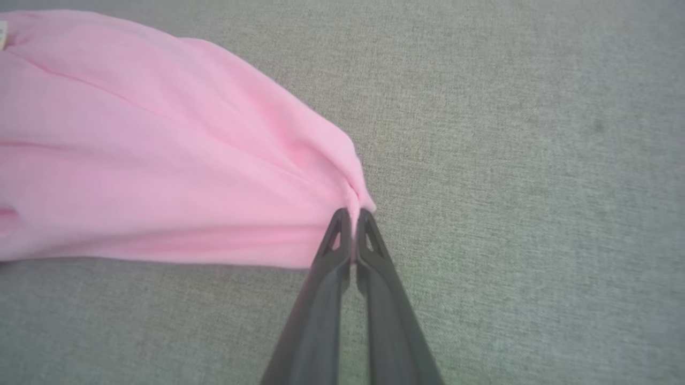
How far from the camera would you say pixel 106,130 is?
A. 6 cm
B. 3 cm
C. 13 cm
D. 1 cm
C.
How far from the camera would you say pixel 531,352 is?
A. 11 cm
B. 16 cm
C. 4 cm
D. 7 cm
A.
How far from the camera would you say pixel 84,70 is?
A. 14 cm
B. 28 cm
A.
